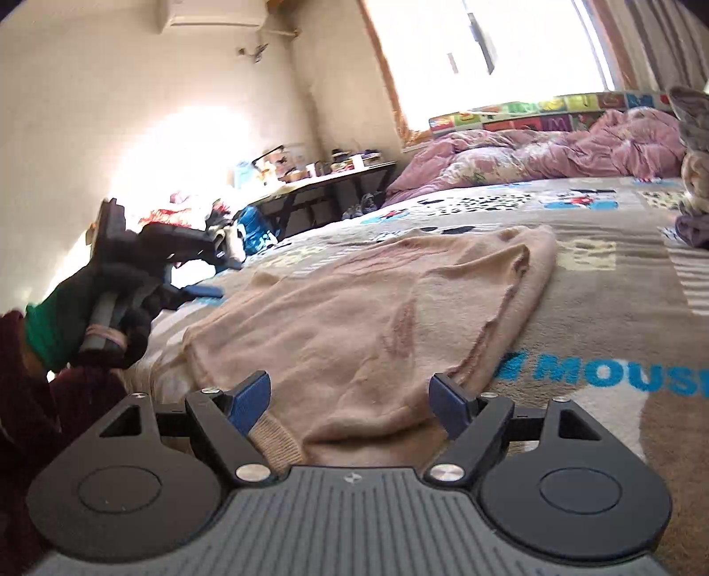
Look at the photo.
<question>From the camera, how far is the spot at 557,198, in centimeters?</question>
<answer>72.7</answer>
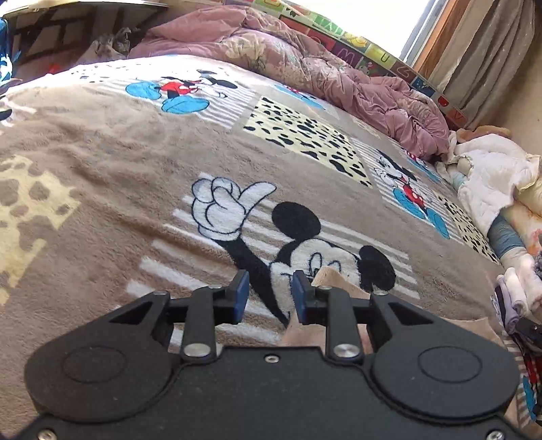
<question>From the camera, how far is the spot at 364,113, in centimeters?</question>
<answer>100.6</answer>
